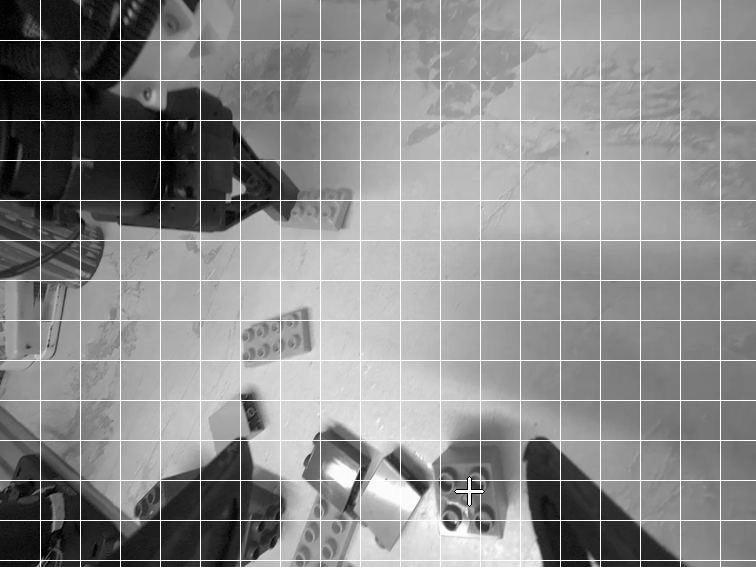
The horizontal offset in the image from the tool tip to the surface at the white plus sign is 0.041 metres to the right.
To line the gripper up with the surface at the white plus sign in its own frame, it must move 0.078 metres down.
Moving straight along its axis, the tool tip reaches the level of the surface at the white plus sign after 0.041 metres.
